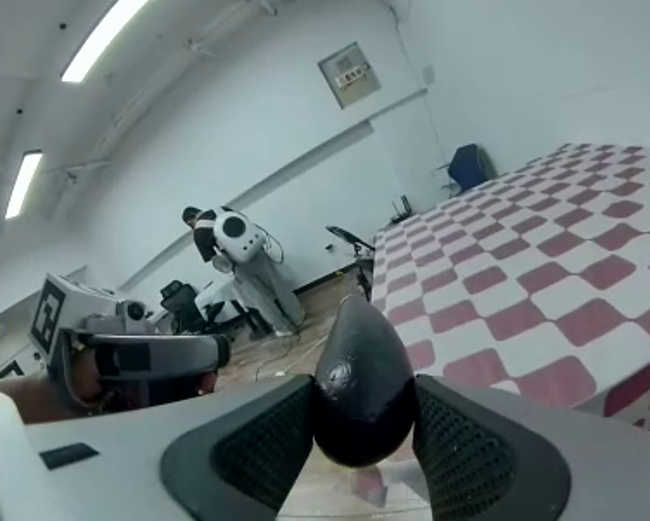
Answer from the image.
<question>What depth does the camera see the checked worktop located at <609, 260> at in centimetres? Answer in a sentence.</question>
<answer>It's roughly 28 cm from the lens.</answer>
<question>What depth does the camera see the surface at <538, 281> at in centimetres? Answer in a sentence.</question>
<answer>It's roughly 36 cm from the lens.</answer>
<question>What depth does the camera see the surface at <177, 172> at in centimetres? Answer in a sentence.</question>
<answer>It's roughly 273 cm from the lens.</answer>
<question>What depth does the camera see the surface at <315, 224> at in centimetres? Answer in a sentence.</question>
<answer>It's roughly 276 cm from the lens.</answer>
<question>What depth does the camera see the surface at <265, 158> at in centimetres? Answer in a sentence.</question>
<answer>It's roughly 251 cm from the lens.</answer>
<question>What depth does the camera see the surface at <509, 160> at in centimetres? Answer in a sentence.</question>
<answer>It's roughly 137 cm from the lens.</answer>
